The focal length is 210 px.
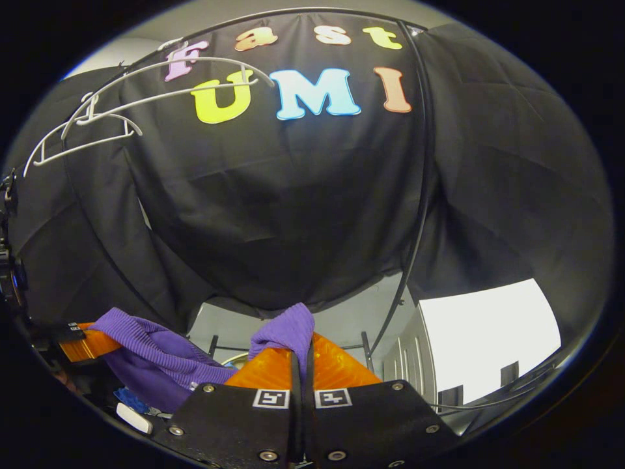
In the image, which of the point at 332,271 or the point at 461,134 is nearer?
the point at 461,134

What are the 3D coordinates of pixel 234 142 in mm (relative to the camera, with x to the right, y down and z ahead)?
(-341, -466, 797)

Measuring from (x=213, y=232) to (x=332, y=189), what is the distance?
1.999ft

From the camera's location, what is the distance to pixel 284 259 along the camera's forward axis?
1.045m

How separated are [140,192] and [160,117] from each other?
0.487 metres

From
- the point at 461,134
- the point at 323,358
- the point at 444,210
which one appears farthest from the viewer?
the point at 444,210

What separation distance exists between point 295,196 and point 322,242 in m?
0.300

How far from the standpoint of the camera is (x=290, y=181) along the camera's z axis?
0.886 metres

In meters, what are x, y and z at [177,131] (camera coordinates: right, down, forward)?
(-0.658, -0.587, 0.756)

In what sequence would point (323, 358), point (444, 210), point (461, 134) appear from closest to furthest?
point (323, 358), point (461, 134), point (444, 210)

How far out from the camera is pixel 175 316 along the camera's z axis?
2.833ft

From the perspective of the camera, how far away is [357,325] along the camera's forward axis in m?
0.982

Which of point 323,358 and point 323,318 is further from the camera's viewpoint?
point 323,318

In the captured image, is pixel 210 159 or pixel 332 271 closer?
pixel 210 159

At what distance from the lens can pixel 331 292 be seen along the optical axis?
1.179 meters

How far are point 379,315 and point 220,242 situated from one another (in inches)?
36.98

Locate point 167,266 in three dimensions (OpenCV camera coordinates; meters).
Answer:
(-0.810, 0.202, 0.957)

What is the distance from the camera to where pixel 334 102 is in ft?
2.391

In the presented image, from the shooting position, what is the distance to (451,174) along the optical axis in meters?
0.826

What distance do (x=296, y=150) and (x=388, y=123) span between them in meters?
0.456

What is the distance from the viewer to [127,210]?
29.82 inches

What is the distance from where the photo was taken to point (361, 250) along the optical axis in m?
1.138

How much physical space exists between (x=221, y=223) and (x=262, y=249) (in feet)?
0.828
